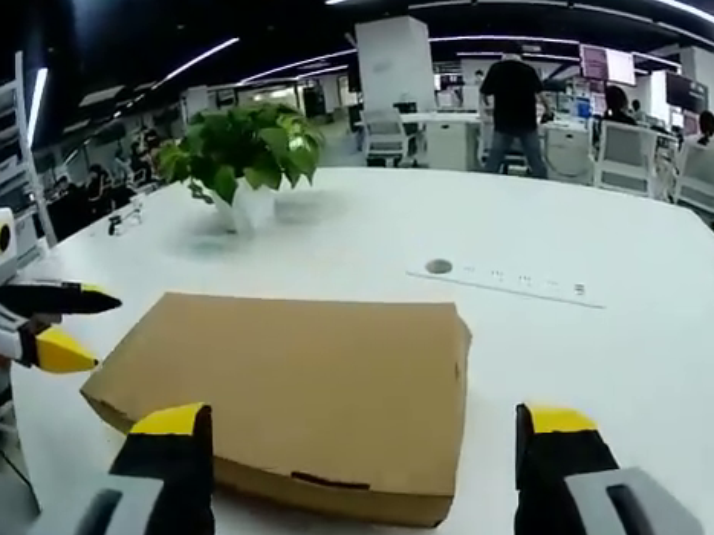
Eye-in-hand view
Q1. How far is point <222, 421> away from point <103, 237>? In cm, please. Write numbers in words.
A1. one hundred nineteen centimetres

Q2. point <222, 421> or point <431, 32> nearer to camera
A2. point <222, 421>

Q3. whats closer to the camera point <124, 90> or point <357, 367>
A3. point <357, 367>

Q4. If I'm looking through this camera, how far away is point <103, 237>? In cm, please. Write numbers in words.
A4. ninety-four centimetres

